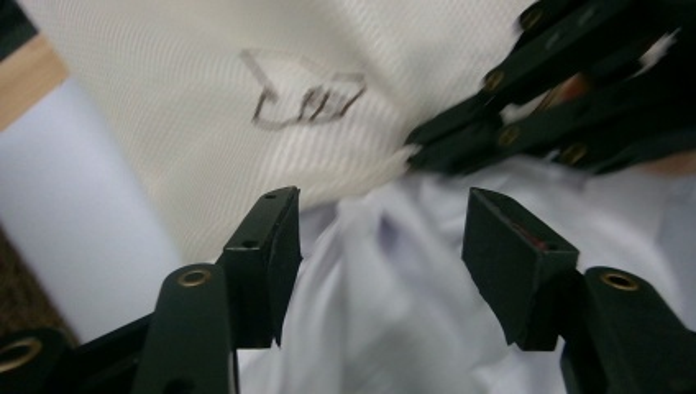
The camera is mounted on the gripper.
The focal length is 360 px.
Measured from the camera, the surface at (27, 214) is 25 centimetres away.
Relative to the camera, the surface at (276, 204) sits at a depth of 9 centimetres.
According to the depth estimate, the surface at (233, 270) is 7 centimetres from the camera.
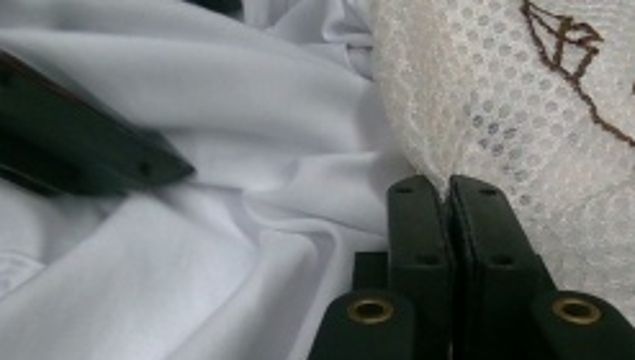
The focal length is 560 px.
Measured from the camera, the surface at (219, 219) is 18 centimetres away.
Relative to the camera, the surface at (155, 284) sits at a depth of 17 centimetres.
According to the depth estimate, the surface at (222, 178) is 18 centimetres from the camera.
